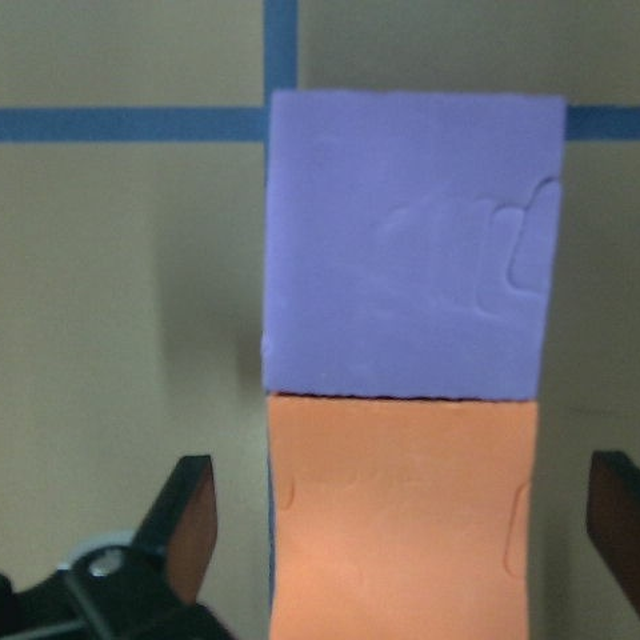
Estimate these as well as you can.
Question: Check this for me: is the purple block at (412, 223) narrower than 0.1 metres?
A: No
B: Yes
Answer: B

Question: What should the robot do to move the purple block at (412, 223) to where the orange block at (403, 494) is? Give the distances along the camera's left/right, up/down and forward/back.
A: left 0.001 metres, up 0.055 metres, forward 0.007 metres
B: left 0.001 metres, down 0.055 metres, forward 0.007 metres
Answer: B

